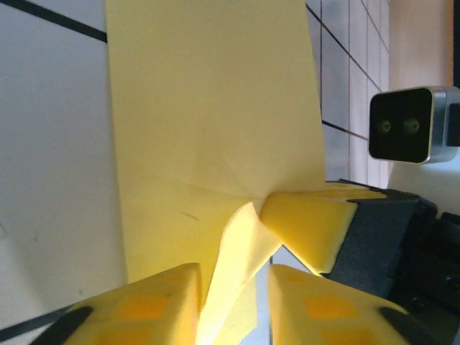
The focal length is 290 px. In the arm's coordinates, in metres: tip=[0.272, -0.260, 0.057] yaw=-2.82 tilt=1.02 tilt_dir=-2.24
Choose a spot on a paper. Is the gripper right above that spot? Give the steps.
Paper: pixel (216, 103)
Where the gripper would land: (143, 255)
Offset right in the picture ≈ 0.045 m
Offset up in the picture ≈ 0.075 m
Picture right, in the arm's axes = (cos(yaw), sin(yaw)) = (cos(-2.82), sin(-2.82)) = (-0.949, -0.316)
Picture up, in the arm's axes = (-sin(yaw), cos(yaw)) = (0.316, -0.949)
Move = offset right × picture right + offset up × picture up = 0.045 × (-0.949, -0.316) + 0.075 × (0.316, -0.949) = (-0.019, -0.085) m
Goal = tip + move = (0.272, -0.260) + (-0.019, -0.085) = (0.253, -0.345) m
Distance to move = √((-0.019)² + (-0.085)²) = 0.087 m
Lined up (within 0.02 m)? 0.087 ≥ 0.02, so no
